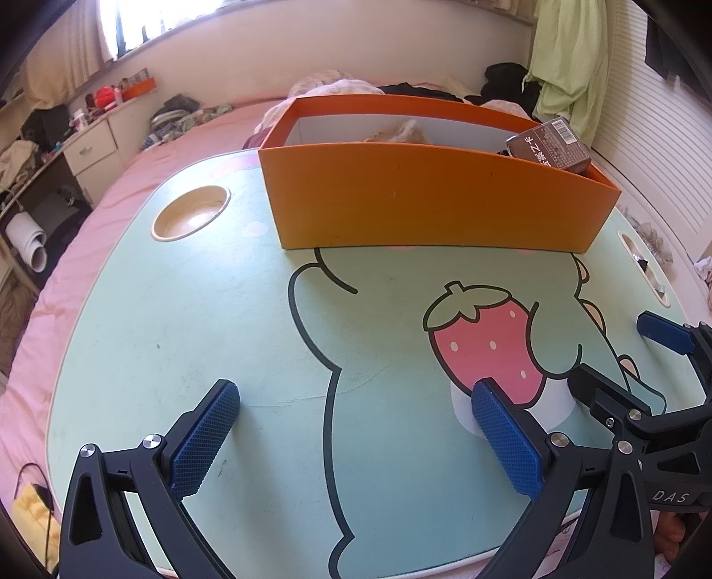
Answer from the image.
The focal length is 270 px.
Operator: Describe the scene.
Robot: A pale green table with a cartoon strawberry design stands in a bedroom, with an orange box on top of it. Black gripper parts with blue pads reach in from the bottom and right. Behind the table are pink bedding, piles of fabric and a cluttered desk.
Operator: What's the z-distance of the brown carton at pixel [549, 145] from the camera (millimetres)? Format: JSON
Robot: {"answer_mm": 140}
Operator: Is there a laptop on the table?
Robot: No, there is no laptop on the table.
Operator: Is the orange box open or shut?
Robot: Open at the top.
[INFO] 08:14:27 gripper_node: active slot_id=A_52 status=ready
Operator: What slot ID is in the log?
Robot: The slot ID in the log is A_52.
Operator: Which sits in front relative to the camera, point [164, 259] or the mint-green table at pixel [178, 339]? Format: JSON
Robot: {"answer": "mint-green table at pixel [178, 339]"}
